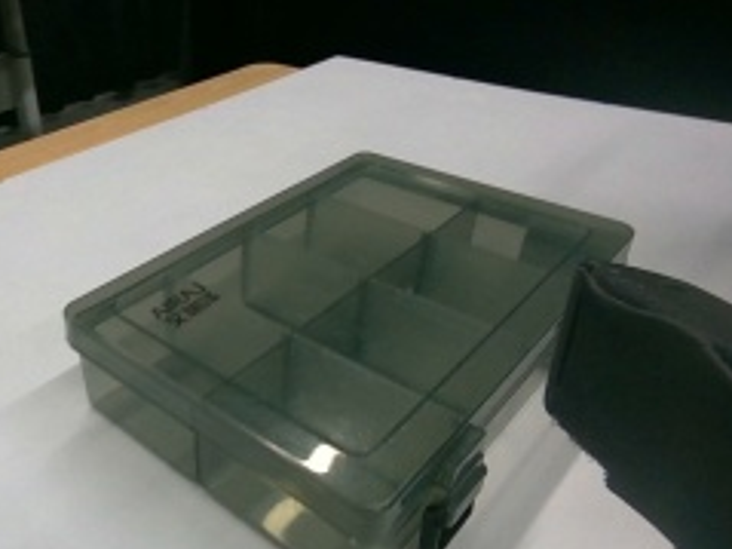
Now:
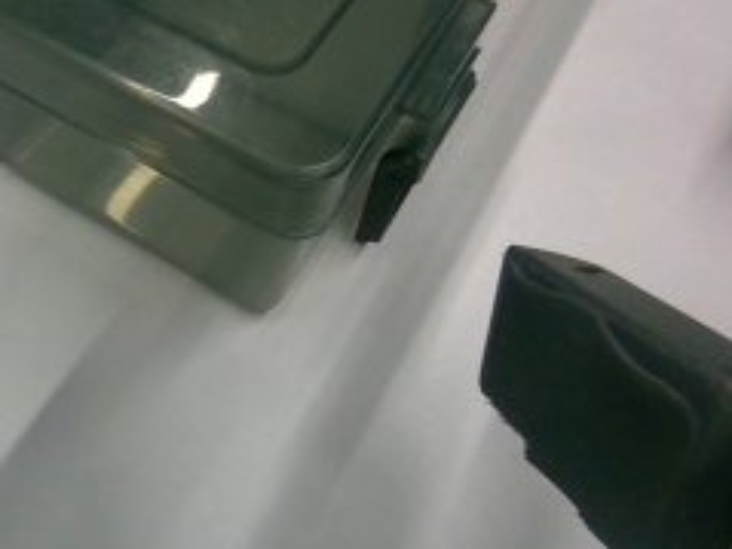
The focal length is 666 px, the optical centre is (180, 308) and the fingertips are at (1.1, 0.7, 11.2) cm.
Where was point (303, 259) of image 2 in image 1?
out of view
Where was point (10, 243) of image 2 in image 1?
[200, 534]
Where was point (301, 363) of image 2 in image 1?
out of view
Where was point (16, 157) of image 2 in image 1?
[211, 484]
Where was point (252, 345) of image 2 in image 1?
out of view
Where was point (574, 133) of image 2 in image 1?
[580, 513]
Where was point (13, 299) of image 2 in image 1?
out of view
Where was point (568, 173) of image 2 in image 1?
[575, 539]
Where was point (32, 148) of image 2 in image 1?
[221, 480]
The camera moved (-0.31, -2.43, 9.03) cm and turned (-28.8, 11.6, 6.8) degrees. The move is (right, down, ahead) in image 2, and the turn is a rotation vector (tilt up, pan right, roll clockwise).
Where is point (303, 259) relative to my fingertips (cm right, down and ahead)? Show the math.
Match in image 1: out of view, so can't triangulate
Depth ≈ 10.5 cm
Right of the camera = (x − centre x) × depth / focal length = (303 − 180) × 10.5 / 666 = 1.9 cm
Down from the camera = (y − centre y) × depth / focal length = (259 − 308) × 10.5 / 666 = -0.8 cm
Offset = (right, down, depth) − fingertips = (1.9, -0.8, 10.5) − (1.1, 0.7, 11.2) = (0.8, -1.5, -0.7) cm
Would closing now pinch that exact spot? maybe
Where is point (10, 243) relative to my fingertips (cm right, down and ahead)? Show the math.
Match in image 1: (200, 534)
Lens distortion: small
Without the rotation = (200, 534) rotated by (28.8, -11.6, -6.8) degrees = (69, 194)
Parallax in x = 69 − 10 = 59 px
Pixels from centre = 69 − 180 = -111 px
Depth = (focal length × move right − pixels from centre × move ahead) / parallax = (666 × (-0.31) − (-111) × 9.03) / 59 = (-206.46 − (-1002.33)) / 59 = 795.87 / 59 = 13.5 cm
Right of the camera = (x − centre x) × depth / focal length = (10 − 180) × 13.5 / 666 = -3.4 cm
Down from the camera = (y − centre y) × depth / focal length = (243 − 308) × 13.5 / 666 = -1.3 cm
Offset = (right, down, depth) − fingertips = (-3.4, -1.3, 13.5) − (1.1, 0.7, 11.2) = (-4.5, -2.0, 2.3) cm
Would closing now pinch that exact spot? no
